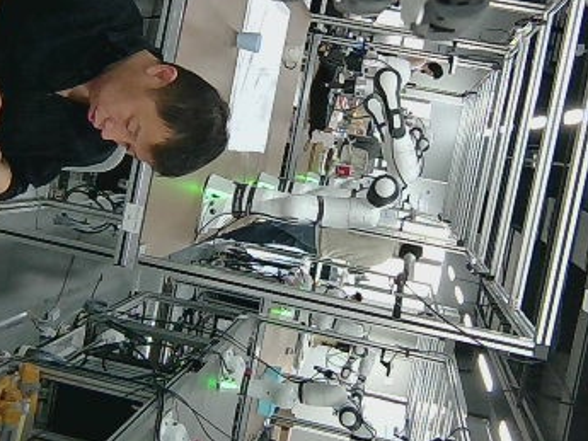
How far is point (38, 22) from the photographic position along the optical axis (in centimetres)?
119.2

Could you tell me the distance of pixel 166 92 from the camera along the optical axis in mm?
1220

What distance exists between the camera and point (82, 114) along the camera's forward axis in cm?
130.1

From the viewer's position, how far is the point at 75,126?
129.8cm

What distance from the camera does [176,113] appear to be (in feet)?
4.00

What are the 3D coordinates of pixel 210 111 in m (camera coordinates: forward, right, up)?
(1.233, -0.132, 0.172)

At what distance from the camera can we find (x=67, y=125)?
128.9 cm

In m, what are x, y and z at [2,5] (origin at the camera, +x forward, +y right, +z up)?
(1.174, -0.441, 0.325)

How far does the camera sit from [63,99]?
128.0 cm

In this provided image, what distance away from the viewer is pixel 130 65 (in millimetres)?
1247

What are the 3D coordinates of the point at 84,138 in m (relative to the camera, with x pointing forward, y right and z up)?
(1.315, -0.351, 0.137)

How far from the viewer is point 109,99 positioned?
1.23 m
